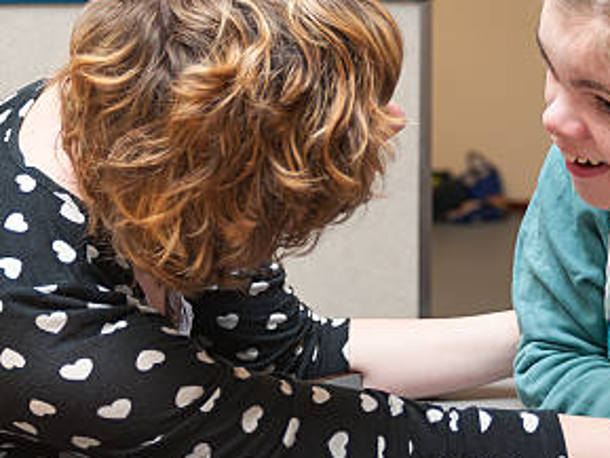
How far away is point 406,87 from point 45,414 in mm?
1497

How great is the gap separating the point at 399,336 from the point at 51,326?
0.50m

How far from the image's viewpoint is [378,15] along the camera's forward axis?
1.13 m

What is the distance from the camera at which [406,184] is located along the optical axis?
2548 mm

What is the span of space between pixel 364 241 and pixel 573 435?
1427 mm

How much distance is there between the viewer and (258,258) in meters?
1.11

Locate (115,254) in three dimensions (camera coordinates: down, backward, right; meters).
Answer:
(0.02, -1.13, -0.13)

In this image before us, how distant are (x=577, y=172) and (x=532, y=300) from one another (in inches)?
9.2

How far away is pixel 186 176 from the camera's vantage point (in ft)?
3.46

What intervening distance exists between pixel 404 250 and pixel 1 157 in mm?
1434

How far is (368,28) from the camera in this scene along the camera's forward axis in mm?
1110

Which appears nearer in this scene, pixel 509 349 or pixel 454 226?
pixel 509 349

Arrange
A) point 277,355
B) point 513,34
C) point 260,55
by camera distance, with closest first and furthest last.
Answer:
point 260,55
point 277,355
point 513,34

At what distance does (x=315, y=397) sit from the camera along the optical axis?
113 cm

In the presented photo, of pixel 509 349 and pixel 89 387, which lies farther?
pixel 509 349

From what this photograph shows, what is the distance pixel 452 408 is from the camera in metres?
1.17

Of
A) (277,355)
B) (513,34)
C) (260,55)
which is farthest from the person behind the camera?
(513,34)

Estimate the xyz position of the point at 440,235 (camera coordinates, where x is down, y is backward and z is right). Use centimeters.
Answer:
(3, -666, 57)

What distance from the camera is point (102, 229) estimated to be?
112 centimetres

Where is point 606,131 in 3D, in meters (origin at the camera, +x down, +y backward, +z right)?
(-0.07, -1.13, 0.22)

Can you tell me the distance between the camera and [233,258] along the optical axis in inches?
43.1

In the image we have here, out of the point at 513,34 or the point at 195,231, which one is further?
the point at 513,34

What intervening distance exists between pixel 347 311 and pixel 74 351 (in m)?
1.50
